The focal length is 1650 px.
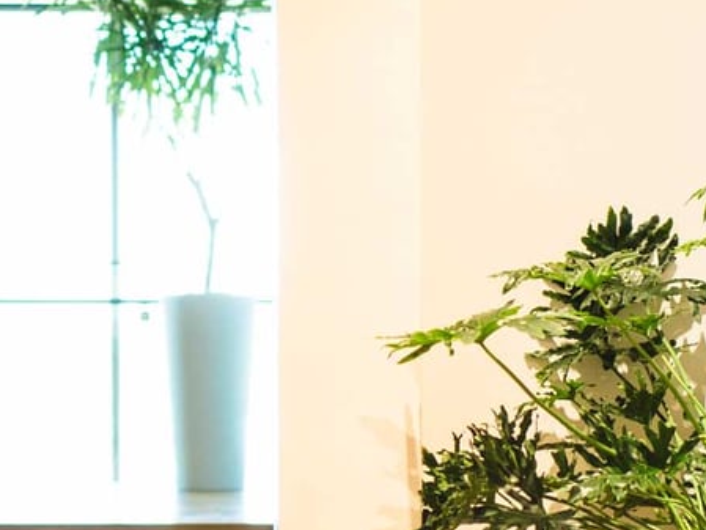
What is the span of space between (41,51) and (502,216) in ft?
20.7

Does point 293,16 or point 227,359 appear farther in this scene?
point 227,359

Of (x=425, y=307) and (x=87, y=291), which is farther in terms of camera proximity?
(x=87, y=291)

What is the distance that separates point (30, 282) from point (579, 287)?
6.11 m

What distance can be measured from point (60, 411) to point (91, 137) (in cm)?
156

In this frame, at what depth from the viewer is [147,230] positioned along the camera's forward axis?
9364mm

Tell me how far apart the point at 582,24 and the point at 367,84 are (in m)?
0.69

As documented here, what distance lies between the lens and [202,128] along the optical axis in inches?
323

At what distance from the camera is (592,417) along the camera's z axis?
321cm

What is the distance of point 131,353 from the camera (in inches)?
354

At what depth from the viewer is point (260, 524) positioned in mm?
6487

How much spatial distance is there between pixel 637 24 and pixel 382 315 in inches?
38.4

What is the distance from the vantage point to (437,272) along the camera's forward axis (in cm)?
362

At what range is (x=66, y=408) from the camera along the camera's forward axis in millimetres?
9012

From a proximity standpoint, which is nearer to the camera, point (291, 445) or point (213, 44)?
point (291, 445)

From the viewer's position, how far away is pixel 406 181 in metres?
3.21

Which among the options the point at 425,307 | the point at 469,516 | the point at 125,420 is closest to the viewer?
the point at 469,516

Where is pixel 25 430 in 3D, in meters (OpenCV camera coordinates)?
(-1.74, 0.89, 8.96)

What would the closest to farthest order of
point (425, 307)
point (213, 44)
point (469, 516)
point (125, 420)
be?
point (469, 516) < point (425, 307) < point (213, 44) < point (125, 420)

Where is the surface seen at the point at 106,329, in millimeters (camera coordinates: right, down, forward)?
(-1295, 345, 8858)

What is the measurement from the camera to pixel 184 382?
7.94 meters

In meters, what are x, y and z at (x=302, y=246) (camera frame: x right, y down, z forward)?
(-0.10, -0.04, 3.21)

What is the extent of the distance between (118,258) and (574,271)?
21.1 ft
